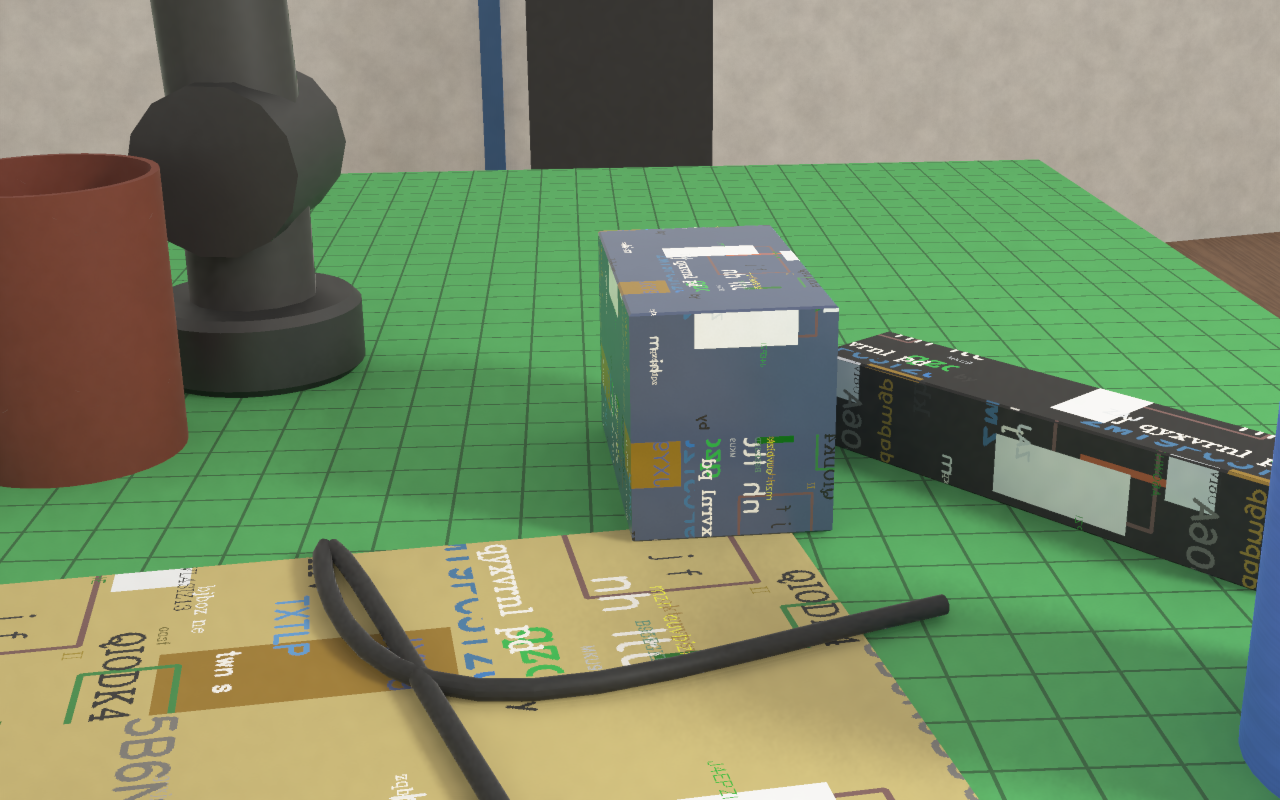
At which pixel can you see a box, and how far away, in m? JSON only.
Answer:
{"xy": [717, 382], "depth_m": 0.544}

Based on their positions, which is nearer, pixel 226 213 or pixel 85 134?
pixel 226 213

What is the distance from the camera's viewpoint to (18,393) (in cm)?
60.4

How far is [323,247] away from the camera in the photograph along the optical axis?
0.98 meters

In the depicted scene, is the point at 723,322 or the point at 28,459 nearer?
the point at 723,322

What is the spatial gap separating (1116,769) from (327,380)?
0.42 metres

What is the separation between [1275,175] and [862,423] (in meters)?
3.45

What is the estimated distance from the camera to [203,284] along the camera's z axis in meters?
0.72

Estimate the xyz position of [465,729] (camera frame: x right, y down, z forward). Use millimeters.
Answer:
(-47, 88, 433)

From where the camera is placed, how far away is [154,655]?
19.12 inches

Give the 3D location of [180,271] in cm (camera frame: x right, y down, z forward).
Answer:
(-26.4, -7.4, 93.0)

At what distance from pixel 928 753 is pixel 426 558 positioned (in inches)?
7.70

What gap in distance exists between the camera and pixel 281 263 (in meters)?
0.72

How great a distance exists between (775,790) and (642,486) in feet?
0.53

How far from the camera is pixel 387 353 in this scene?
0.78 metres

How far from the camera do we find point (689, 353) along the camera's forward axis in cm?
54.0

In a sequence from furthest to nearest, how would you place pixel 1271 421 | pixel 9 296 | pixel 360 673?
pixel 1271 421
pixel 9 296
pixel 360 673

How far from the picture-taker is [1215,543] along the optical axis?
0.53 m
